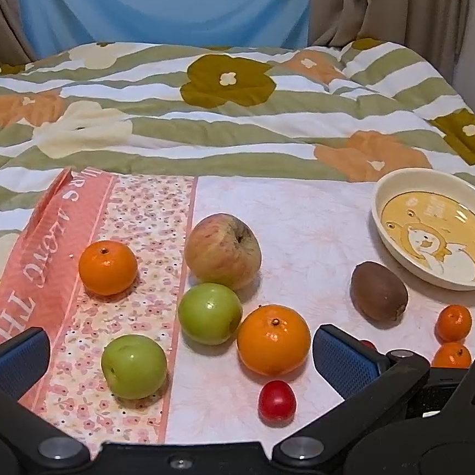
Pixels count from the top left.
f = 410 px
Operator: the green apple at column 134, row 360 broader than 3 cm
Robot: yes
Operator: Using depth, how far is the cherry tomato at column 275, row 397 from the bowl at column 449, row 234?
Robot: 31.5 cm
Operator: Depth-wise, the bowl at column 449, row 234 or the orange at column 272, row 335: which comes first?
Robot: the orange
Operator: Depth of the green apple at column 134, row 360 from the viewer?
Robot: 30.9 cm
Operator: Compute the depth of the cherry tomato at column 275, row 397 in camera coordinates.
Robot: 29.9 cm
